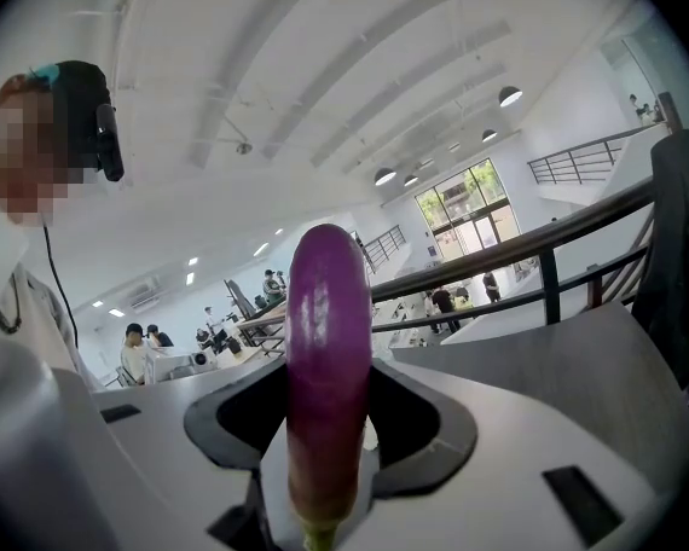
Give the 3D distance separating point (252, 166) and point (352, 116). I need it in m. 2.433 metres
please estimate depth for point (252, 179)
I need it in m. 3.032 metres
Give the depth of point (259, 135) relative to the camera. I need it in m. 2.577 metres
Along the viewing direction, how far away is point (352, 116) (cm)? 328.3 centimetres
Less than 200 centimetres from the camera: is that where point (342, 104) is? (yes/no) No
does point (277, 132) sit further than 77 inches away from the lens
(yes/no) Yes
